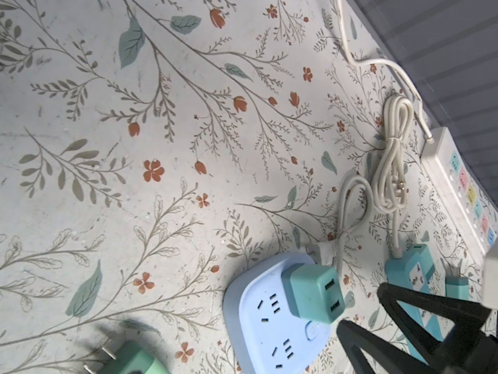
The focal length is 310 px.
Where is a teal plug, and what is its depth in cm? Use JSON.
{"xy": [310, 283], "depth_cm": 25.3}
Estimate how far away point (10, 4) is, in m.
0.194
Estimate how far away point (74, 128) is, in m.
0.211
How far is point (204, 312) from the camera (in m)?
0.264
